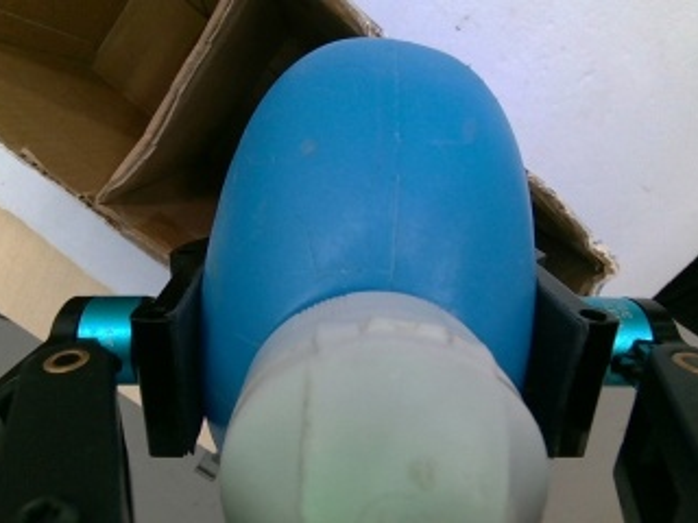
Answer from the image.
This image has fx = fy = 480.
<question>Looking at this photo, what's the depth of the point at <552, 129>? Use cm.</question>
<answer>31.1 cm</answer>
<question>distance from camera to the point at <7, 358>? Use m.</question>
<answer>1.102 m</answer>
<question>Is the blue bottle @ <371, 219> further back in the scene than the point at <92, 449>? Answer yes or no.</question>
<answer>yes</answer>
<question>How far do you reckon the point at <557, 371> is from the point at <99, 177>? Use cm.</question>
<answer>16.2 cm</answer>
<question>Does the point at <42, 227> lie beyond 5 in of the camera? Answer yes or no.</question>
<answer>yes</answer>
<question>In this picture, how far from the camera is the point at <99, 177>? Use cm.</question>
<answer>16.9 cm</answer>
